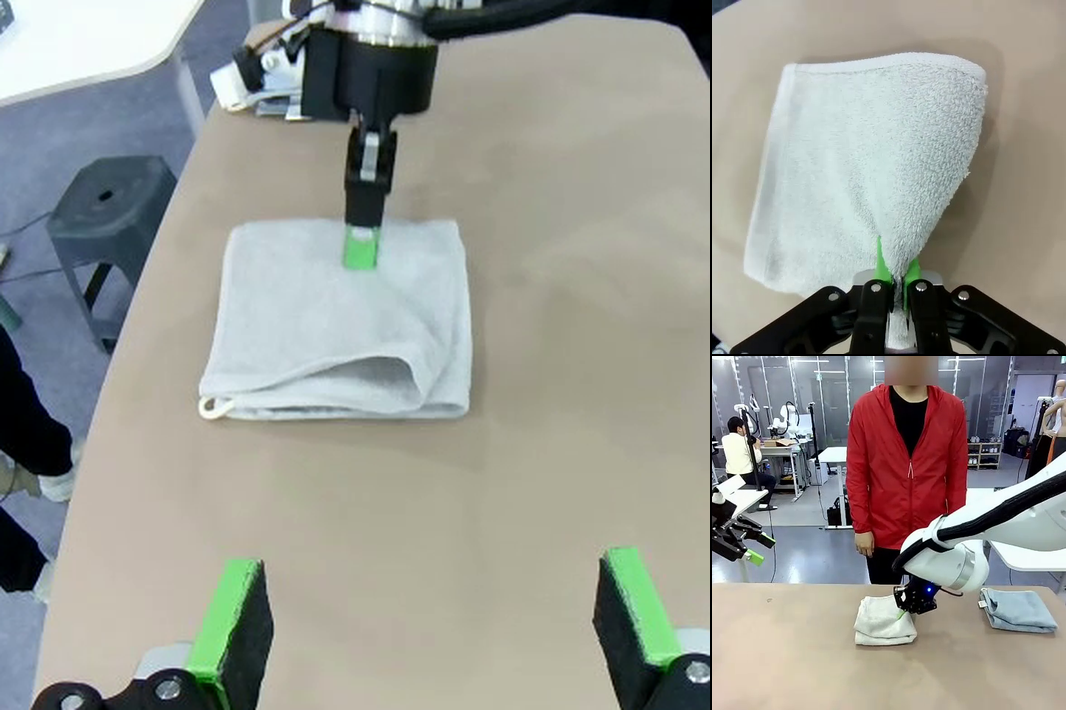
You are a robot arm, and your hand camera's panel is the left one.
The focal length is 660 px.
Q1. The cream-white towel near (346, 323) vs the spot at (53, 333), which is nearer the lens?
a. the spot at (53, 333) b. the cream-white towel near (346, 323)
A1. b

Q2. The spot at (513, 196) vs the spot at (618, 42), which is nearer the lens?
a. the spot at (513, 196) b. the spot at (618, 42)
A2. a

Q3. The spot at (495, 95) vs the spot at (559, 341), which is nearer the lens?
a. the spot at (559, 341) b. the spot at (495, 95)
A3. a

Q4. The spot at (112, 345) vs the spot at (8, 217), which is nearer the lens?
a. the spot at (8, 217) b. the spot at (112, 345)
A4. b

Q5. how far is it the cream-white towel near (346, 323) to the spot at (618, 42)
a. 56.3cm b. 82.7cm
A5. a

